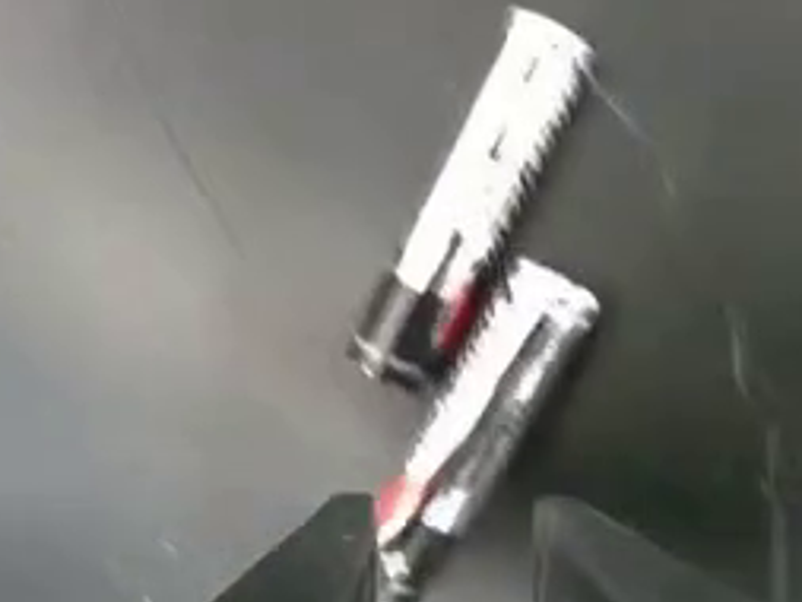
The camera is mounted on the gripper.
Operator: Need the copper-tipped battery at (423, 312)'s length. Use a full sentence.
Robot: At full length, the copper-tipped battery at (423, 312) measures close to 4.5 cm.
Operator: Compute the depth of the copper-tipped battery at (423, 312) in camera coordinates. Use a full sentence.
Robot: From the viewpoint of this photo, the copper-tipped battery at (423, 312) is 12.1 cm away.
